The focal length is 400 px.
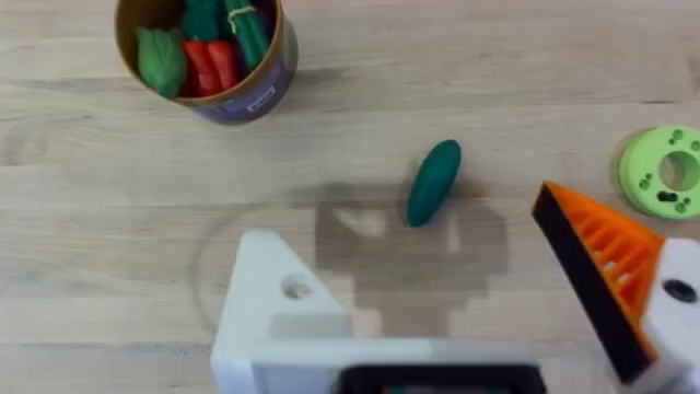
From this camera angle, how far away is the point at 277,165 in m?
0.427

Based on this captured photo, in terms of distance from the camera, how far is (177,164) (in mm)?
432

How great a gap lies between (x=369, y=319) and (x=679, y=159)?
1.134ft

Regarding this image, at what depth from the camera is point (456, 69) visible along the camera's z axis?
0.439m

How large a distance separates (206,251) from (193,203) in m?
0.054

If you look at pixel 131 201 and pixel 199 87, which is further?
pixel 131 201

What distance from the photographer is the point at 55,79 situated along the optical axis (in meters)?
0.461

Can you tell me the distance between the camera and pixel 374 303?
39.6 cm

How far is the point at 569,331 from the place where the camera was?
1.262ft

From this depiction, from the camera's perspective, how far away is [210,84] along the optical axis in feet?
1.158

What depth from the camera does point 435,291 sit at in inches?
15.60

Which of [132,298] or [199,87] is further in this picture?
[132,298]

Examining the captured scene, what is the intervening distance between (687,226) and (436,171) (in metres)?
0.258

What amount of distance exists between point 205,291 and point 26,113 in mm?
297

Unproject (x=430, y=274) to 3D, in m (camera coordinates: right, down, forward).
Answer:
(0.084, 0.073, 0.399)

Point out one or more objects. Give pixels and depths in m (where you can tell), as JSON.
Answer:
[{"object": "bucket", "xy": [208, 55], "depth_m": 0.352}, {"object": "bare white holder", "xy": [273, 306]}, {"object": "green vegetable", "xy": [433, 182], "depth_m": 0.375}]

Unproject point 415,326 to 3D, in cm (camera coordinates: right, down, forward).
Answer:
(6.7, 12.3, 39.1)

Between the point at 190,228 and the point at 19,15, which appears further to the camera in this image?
the point at 19,15
